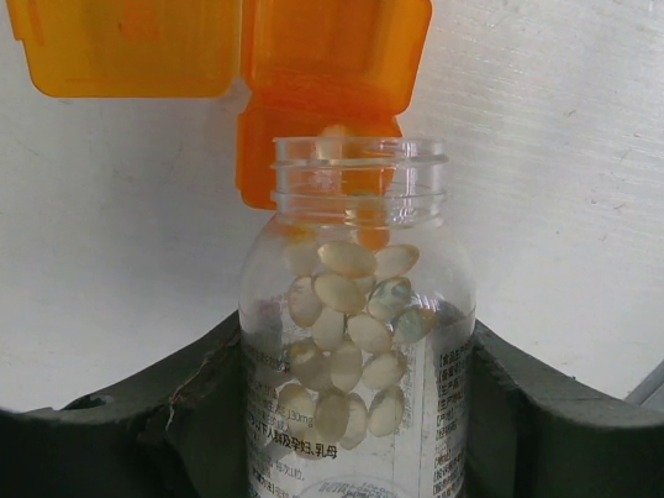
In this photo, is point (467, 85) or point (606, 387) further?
point (606, 387)

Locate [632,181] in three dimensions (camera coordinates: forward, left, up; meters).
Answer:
(0.151, -0.098, 0.022)

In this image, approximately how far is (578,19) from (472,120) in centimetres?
3.7

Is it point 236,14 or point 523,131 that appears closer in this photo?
point 236,14

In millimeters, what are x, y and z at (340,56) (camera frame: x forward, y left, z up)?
(107, -2, 43)

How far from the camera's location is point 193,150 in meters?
0.144

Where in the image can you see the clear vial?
[357, 319]

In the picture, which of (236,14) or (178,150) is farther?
(178,150)

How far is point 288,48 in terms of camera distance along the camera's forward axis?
10.7cm

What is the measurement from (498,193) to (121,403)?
0.408 feet

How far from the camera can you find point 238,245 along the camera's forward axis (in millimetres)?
165

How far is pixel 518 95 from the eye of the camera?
134mm

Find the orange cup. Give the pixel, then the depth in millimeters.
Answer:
[332, 61], 108 millimeters

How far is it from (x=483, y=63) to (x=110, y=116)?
0.341 feet

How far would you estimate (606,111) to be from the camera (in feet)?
0.450

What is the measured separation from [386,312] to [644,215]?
11.9 centimetres

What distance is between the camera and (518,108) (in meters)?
0.136

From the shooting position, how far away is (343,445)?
0.308 ft

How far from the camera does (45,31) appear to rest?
0.090m
